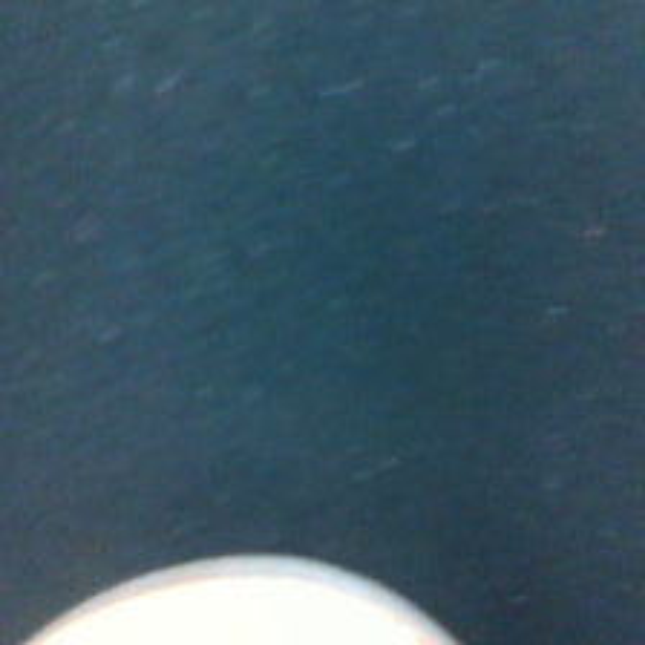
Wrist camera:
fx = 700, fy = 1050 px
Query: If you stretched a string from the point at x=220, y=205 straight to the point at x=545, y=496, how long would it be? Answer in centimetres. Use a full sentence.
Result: Going straight from the point at x=220, y=205 to the point at x=545, y=496 covers 5.6 cm.
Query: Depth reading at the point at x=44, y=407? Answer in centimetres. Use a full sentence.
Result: The camera's distance to the point at x=44, y=407 comes out to 10.3 cm.
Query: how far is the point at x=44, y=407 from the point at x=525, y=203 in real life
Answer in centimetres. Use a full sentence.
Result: The actual distance between the point at x=525, y=203 and the point at x=44, y=407 is close to 7.3 cm.
